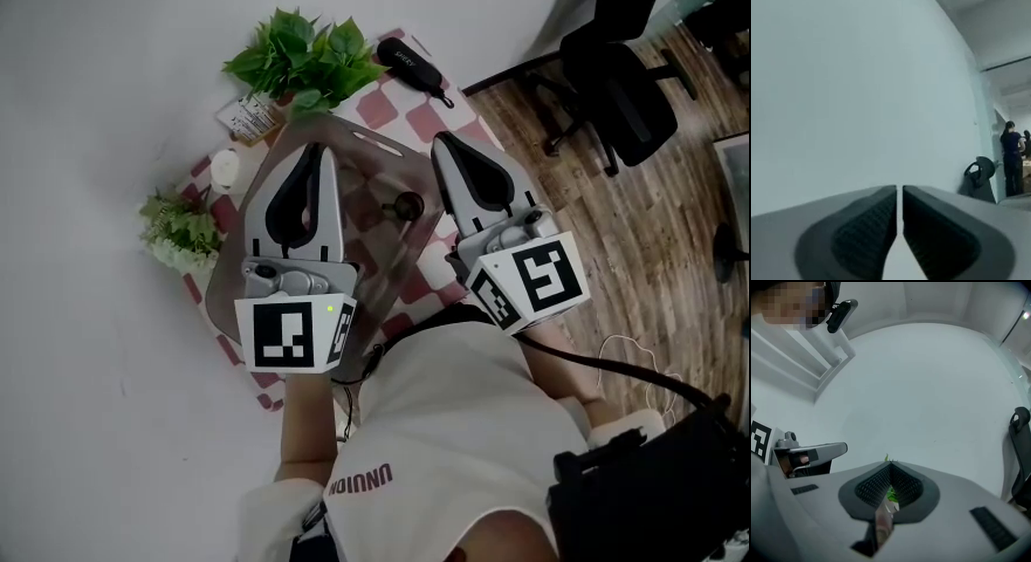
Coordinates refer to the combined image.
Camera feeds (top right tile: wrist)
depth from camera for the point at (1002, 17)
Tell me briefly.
The estimated depth of the point at (1002, 17) from the camera is 1.968 m.
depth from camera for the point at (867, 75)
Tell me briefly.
The estimated depth of the point at (867, 75) from the camera is 0.554 m.
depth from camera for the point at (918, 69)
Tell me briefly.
The estimated depth of the point at (918, 69) from the camera is 0.842 m.
